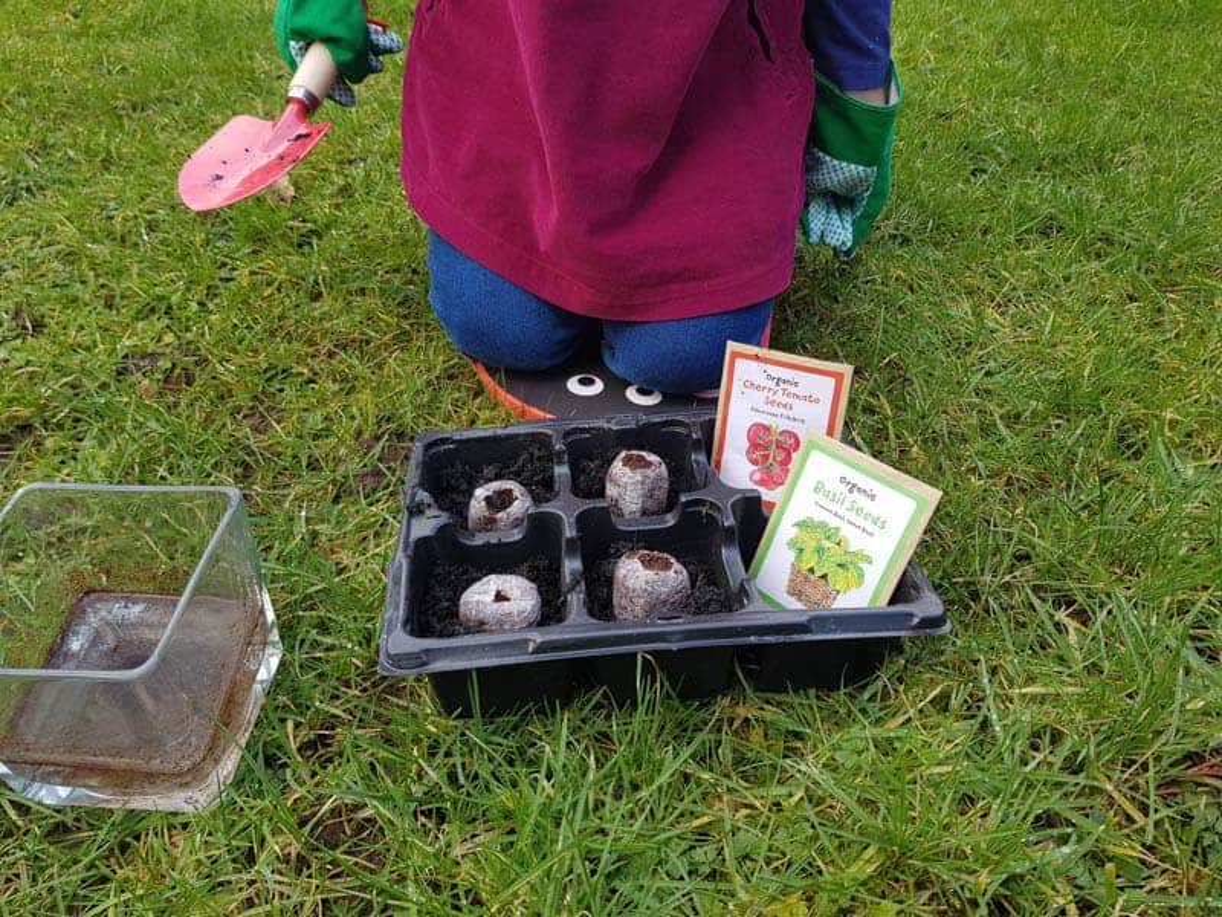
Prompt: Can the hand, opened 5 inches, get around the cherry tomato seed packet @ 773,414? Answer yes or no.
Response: Yes

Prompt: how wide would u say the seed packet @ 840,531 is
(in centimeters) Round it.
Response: 6

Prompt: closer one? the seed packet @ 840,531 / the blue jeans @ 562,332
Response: seed packet

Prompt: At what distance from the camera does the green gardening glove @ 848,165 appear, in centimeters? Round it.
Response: 74

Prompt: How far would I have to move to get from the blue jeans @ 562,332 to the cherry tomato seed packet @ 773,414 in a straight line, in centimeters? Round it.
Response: 16

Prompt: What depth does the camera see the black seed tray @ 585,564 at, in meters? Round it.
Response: 0.62

